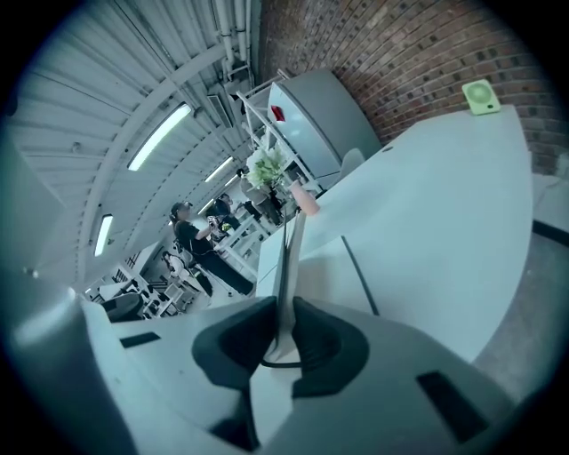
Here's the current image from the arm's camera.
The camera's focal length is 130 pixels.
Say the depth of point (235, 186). 4.62 m
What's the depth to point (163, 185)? 2.79 m
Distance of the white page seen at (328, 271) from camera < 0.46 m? yes
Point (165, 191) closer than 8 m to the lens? yes
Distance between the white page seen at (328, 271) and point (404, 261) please 0.12 m
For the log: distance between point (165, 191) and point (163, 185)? 0.38 m
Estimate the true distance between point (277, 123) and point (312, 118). 0.50 m
